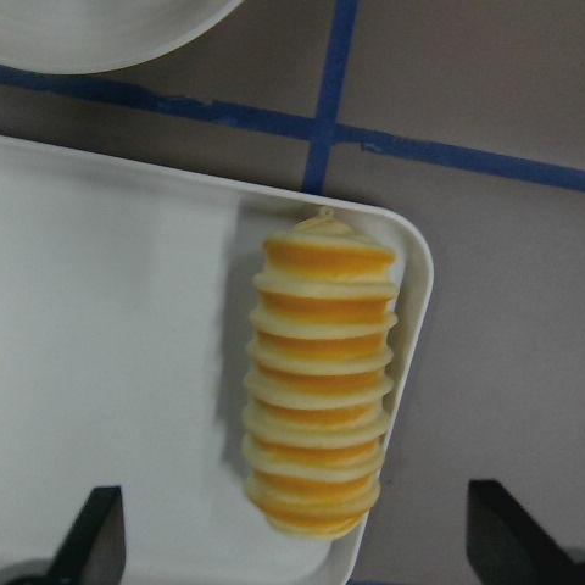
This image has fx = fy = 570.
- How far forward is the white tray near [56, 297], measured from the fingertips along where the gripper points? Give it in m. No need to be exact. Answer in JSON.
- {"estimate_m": 0.11}
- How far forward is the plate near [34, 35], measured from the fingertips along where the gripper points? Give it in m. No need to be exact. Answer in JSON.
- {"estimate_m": 0.09}
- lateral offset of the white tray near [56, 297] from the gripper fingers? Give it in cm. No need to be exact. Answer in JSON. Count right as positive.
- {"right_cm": -10}
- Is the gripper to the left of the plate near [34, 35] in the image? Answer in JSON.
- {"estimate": false}
